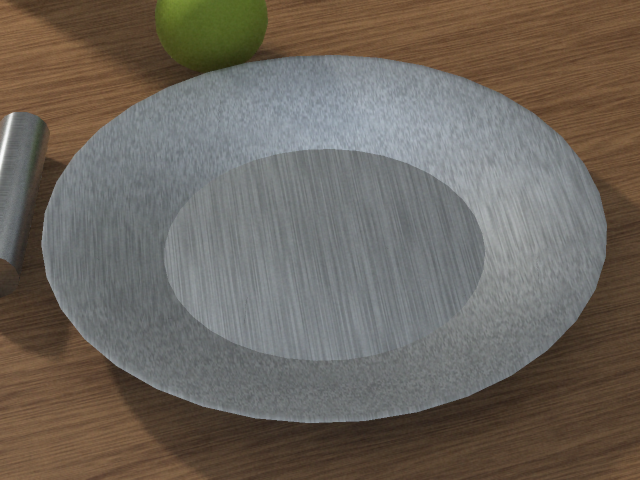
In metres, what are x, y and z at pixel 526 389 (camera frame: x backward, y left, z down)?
(-0.854, -0.092, 0.067)

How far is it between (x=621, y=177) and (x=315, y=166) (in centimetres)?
15.4

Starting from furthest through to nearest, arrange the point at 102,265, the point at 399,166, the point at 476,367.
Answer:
the point at 399,166 → the point at 102,265 → the point at 476,367

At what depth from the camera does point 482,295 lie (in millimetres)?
893

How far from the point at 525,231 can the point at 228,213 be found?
0.145m

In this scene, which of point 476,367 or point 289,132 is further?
point 289,132

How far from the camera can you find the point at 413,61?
104.4 centimetres

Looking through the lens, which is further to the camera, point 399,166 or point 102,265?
point 399,166

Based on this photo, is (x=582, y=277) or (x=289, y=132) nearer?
(x=582, y=277)

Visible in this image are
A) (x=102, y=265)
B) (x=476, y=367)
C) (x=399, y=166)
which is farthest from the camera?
(x=399, y=166)

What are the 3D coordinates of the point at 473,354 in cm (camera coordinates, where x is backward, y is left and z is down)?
(-85.2, -6.8, 5.1)

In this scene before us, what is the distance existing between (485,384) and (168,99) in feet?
0.842

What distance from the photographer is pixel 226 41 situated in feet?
3.295

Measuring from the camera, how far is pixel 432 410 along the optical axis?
0.845m

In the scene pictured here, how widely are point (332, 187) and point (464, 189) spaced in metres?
0.066

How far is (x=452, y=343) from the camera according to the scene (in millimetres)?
865

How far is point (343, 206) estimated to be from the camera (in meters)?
0.945

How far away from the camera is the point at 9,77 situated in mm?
1038

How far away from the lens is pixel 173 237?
0.929 meters

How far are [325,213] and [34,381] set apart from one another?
0.562 feet

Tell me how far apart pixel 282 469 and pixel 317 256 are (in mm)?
134

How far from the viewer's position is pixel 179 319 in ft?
2.895

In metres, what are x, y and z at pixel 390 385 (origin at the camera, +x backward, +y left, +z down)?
(-0.838, -0.031, 0.064)
